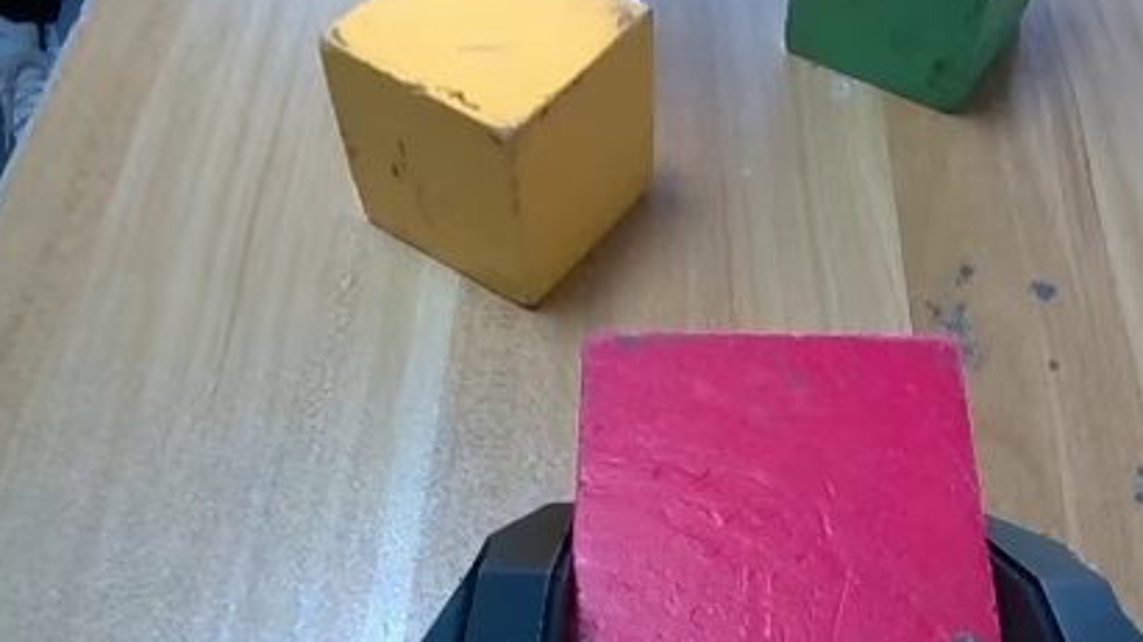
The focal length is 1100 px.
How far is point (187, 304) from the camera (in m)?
0.19
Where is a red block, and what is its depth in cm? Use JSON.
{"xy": [785, 637], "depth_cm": 10.1}
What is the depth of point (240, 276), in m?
0.20
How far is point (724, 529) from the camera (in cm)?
10.6
